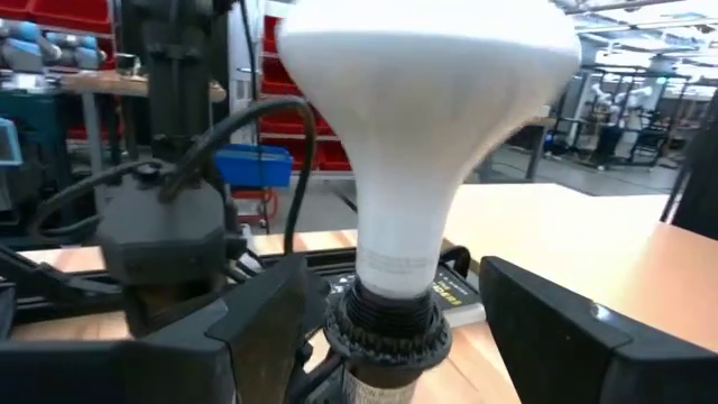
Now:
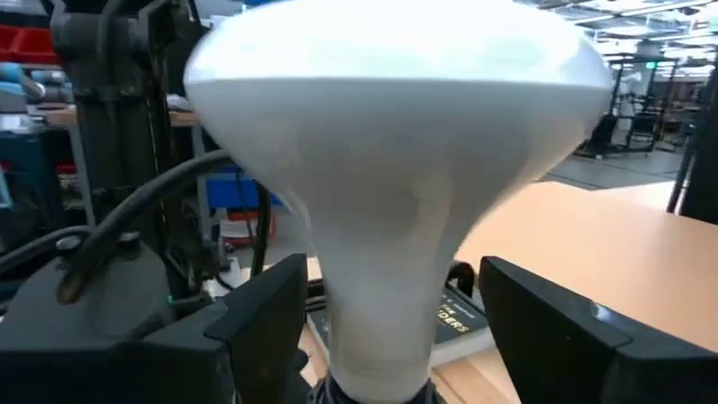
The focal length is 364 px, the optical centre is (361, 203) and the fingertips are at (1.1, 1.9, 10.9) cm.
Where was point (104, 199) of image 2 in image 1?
[163, 144]
